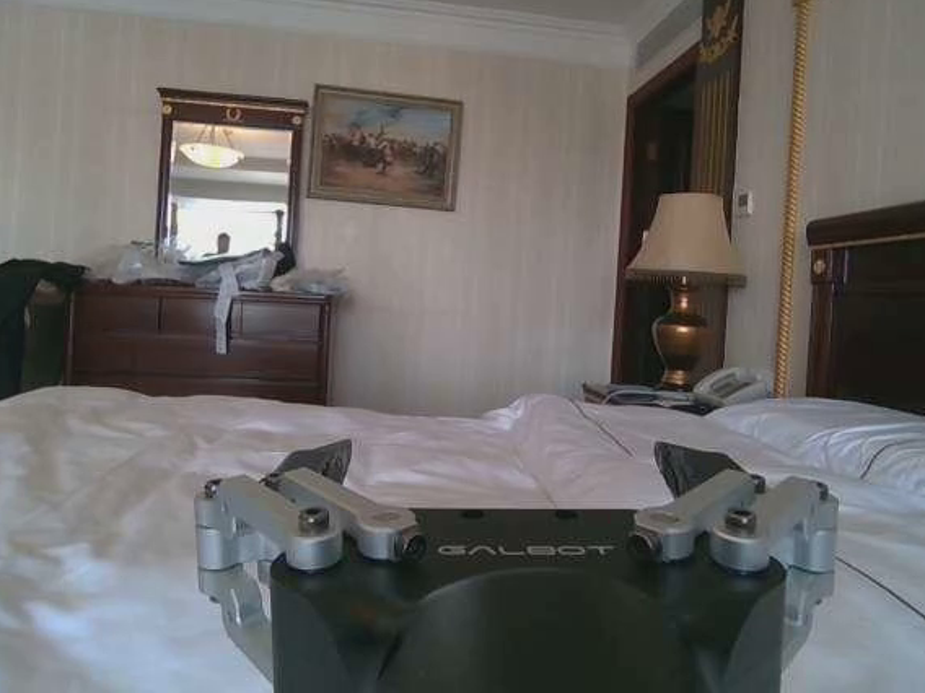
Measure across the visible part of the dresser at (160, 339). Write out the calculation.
True size ≈ 116.2 cm
Edges: (69, 334), (329, 351)
Size in the image = sqrt((329 - 69)^2 + (351 - 334)^2) = 261 px
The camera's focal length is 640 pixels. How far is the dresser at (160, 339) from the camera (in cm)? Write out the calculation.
Distance = focal length * true size / size in the image = 640 * 116.2 / 261 = 284.9 cm
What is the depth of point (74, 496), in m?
0.785
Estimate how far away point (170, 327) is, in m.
2.910
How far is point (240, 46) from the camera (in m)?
3.413
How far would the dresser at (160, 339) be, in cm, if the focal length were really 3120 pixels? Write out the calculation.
Distance = focal length * true size / size in the image = 3120 * 116.2 / 261 = 1389.1 cm
